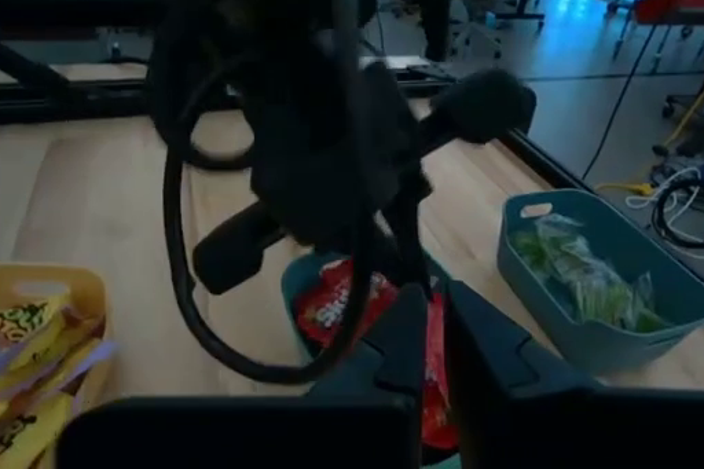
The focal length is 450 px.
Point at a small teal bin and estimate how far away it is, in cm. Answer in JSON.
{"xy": [605, 350], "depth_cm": 29.1}
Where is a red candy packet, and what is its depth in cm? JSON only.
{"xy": [322, 303], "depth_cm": 28.8}
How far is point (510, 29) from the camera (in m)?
4.225
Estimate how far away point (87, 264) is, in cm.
34.9
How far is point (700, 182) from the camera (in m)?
2.015
